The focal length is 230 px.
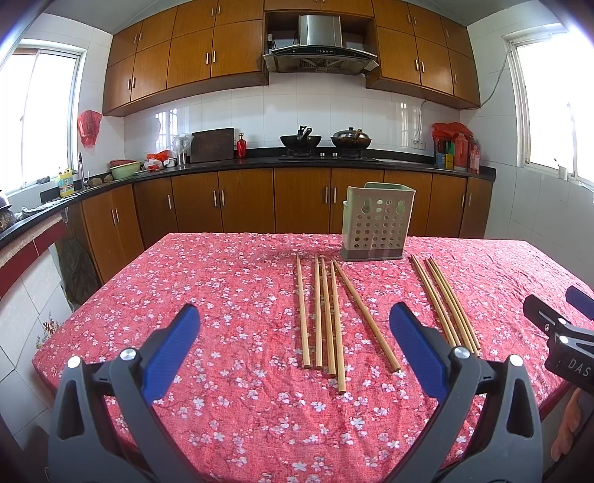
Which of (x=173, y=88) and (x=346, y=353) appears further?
(x=173, y=88)

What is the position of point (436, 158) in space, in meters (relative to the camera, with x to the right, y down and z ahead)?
(1.348, -0.808, 1.797)

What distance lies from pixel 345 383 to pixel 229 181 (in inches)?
57.92

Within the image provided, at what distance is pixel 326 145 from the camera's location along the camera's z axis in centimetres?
189.8

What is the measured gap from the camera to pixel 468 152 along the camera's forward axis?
1.515 meters

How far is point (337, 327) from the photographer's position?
0.261 meters

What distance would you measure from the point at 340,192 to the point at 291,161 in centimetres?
39.4

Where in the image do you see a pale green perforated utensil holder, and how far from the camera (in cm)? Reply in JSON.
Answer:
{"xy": [377, 223], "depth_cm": 40.4}

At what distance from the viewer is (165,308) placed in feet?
0.950

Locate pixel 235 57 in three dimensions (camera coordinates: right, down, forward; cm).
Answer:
(-46.7, -141.1, 127.2)

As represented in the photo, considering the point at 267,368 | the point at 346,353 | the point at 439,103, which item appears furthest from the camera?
the point at 439,103

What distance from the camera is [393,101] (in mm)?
1728

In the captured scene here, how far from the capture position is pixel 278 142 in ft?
6.197

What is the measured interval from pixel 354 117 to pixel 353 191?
1.823 metres

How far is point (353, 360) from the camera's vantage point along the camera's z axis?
21.8 centimetres

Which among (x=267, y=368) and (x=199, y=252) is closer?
(x=267, y=368)

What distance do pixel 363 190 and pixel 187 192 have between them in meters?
1.446

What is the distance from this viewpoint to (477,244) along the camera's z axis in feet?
1.665
